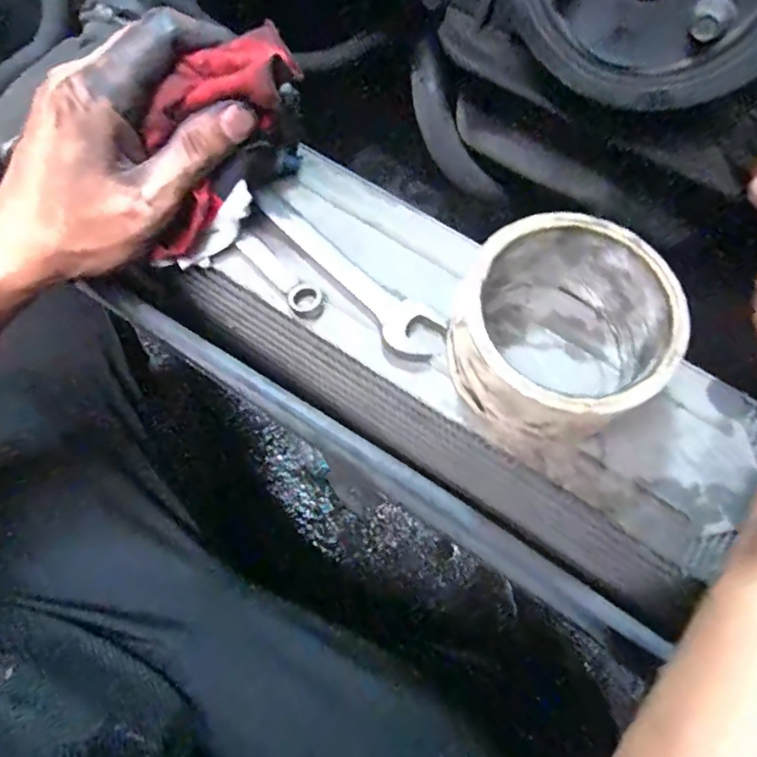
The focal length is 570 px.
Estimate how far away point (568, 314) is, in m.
0.23
